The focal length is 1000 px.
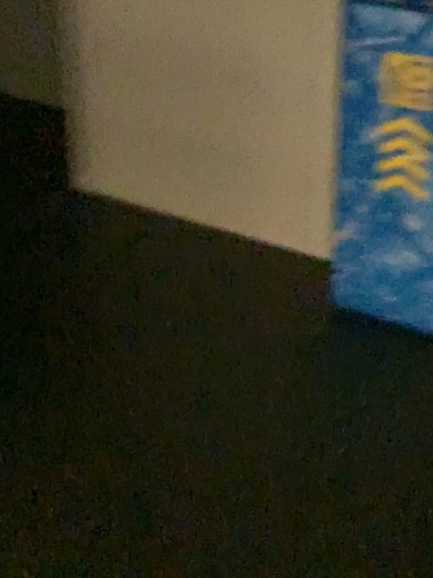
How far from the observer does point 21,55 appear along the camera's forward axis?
4074mm

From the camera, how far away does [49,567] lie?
194 cm

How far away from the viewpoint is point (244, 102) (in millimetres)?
2882

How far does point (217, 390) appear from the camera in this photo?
2404mm

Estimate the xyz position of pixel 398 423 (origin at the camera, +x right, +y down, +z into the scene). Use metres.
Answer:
(0.41, 0.30, 2.29)

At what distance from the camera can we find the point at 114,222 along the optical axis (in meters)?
3.16

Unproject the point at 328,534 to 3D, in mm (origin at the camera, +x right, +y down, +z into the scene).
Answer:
(218, 469, 1994)

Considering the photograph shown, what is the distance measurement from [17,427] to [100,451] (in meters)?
0.21

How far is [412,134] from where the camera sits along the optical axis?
7.76 ft

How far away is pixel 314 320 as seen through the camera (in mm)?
2681

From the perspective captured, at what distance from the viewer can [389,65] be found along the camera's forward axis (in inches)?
91.1

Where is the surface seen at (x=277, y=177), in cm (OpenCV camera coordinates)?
(18, -33, 293)

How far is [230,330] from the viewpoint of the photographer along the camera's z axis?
8.64ft
